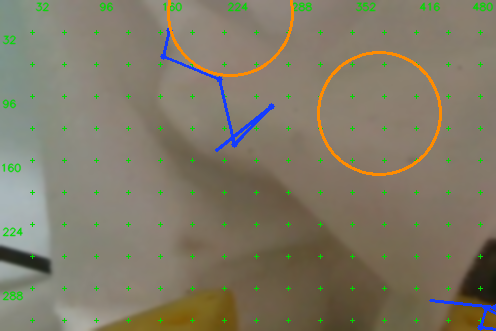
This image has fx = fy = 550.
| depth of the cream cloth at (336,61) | 14 cm |
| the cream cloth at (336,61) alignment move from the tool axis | Right by 0 cm and up by 2 cm |
